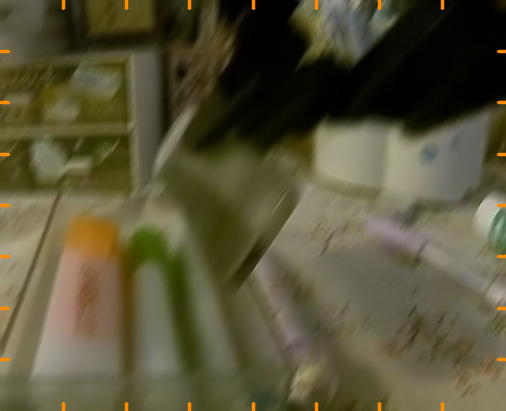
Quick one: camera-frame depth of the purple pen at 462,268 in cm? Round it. 26 centimetres
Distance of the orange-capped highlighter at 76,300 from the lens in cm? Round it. 15 centimetres
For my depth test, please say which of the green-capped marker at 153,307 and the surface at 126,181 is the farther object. the surface at 126,181
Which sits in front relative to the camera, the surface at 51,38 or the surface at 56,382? the surface at 56,382
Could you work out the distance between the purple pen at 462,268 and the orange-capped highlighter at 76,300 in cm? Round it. 20 centimetres
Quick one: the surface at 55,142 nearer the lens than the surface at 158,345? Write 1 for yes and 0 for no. 0
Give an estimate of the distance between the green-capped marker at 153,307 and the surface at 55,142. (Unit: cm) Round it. 21 centimetres
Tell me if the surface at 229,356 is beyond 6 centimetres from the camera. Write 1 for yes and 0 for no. 1
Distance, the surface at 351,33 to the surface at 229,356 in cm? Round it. 26 centimetres
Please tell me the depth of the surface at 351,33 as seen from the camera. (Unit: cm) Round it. 33 centimetres
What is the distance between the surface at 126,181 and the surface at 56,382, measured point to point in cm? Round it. 25 centimetres
